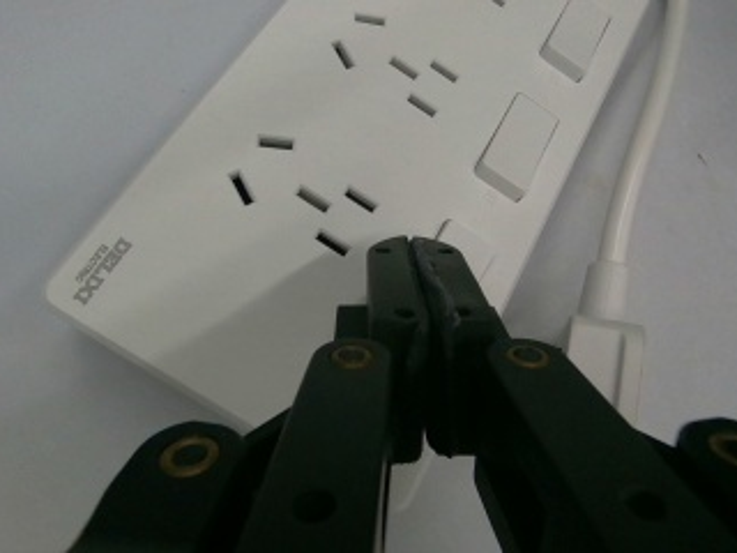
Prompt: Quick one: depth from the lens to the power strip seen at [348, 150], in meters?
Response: 0.117

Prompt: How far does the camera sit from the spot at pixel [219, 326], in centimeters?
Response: 10.3

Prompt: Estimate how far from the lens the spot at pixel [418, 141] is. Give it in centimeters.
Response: 12.3

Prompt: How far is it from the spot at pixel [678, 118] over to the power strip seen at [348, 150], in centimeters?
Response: 13.8

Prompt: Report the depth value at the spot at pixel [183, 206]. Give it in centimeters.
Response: 10.6

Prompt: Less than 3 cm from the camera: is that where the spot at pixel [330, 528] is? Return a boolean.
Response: false

